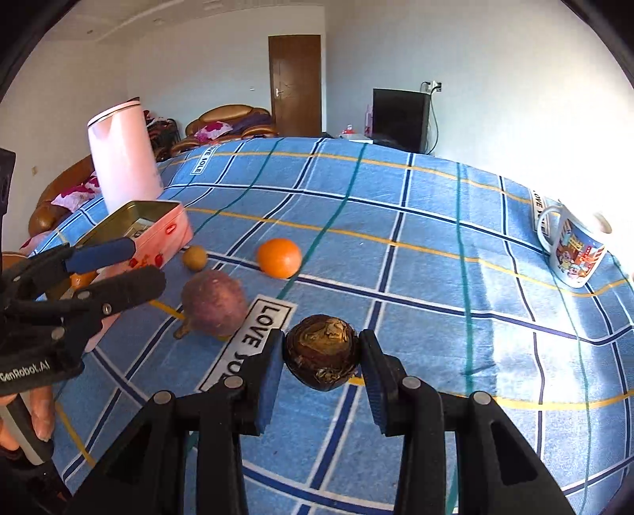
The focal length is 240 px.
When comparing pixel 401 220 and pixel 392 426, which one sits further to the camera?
pixel 401 220

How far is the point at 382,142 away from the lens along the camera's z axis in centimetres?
174.6

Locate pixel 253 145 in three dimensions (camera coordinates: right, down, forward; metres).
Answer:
(-0.125, -0.240, 0.401)

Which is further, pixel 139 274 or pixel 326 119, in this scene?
pixel 326 119

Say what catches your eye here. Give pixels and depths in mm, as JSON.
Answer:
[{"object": "dark brown round fruit", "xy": [322, 350], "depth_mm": 104}]

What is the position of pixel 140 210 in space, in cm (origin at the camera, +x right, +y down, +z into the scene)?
(-27.9, -9.6, 29.4)

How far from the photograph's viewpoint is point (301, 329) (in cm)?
11.2

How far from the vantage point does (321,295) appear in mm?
201

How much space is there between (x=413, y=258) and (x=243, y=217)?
0.696 ft

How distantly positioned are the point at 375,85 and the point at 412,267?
2539 mm

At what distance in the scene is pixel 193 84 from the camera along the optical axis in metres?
2.693

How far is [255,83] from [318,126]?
141.4 cm

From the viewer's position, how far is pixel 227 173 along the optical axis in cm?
38.9

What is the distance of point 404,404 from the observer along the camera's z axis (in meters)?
0.069

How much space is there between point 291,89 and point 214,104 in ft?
4.399

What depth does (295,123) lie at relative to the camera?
3749 millimetres

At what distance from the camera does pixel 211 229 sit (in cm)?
28.1

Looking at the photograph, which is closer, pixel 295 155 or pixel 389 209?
pixel 389 209
